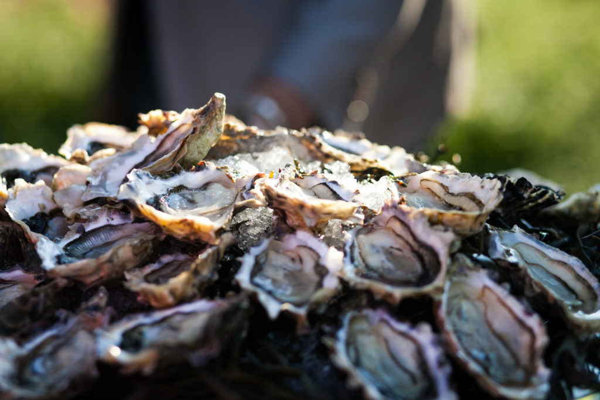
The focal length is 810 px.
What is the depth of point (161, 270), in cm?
50.1
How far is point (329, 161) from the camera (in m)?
0.601
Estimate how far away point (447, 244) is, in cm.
47.8
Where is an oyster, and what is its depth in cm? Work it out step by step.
Location: (170, 335)
Edge pixels: (96, 353), (244, 313)
Span in pixels = √((244 − 96)² + (353 − 313)²) = 153 px
Physical span ≈ 8.5 cm
Depth = focal length × physical span / span in pixels = 810 × 8.5 / 153 = 45.0 cm
